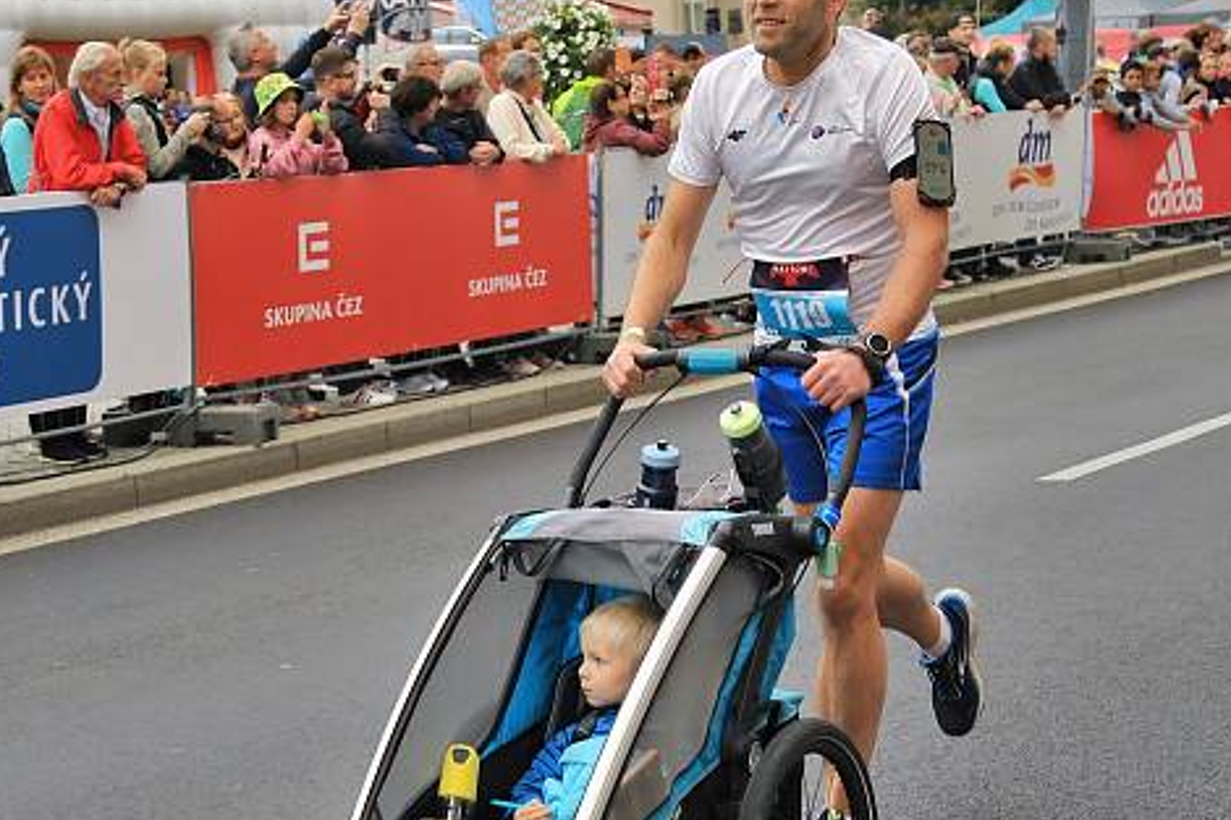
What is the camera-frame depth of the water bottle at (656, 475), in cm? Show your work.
Opposite edges: (662, 440), (656, 509)
Real span across the line of sight ≈ 13.5 cm
Span in pixels = sqrt((662 - 656)^2 + (509 - 440)^2) = 69 px
Focal length ≈ 2510 px
Distance from the camera = focal length * real span / span in pixels = 2510 * 13.5 / 69 = 491.1 cm
